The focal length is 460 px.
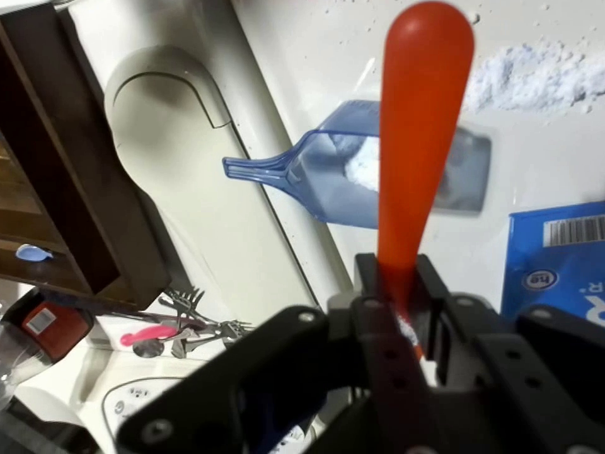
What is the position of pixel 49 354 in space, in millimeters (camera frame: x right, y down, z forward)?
(-345, 174, 638)

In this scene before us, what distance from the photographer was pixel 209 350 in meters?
0.62

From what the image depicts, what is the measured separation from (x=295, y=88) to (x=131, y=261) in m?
0.26

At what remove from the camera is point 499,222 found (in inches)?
13.27

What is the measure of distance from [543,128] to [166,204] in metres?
0.32

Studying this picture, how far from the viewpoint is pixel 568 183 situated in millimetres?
299

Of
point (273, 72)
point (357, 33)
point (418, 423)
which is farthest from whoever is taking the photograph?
point (273, 72)

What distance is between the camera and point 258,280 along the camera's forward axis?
18.61 inches

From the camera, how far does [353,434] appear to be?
0.279 feet

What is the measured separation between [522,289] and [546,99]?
11.4 cm

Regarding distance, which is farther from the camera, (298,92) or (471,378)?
(298,92)

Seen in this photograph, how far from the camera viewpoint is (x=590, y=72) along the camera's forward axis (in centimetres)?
25.6

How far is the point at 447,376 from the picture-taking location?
5.04 inches

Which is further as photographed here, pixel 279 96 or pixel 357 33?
pixel 279 96

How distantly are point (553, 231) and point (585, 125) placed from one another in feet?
0.22

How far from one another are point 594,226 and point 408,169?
22.1cm

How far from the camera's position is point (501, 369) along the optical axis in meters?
0.09

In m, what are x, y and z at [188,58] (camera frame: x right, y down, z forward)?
(-0.086, -0.127, 0.350)

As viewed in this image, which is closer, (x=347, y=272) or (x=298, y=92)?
(x=298, y=92)

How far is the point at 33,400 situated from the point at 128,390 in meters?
0.27

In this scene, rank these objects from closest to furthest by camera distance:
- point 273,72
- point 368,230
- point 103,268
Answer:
1. point 273,72
2. point 368,230
3. point 103,268

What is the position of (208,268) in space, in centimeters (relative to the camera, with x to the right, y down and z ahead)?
(-10.0, 4.4, 49.4)

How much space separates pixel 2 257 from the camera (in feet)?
1.97
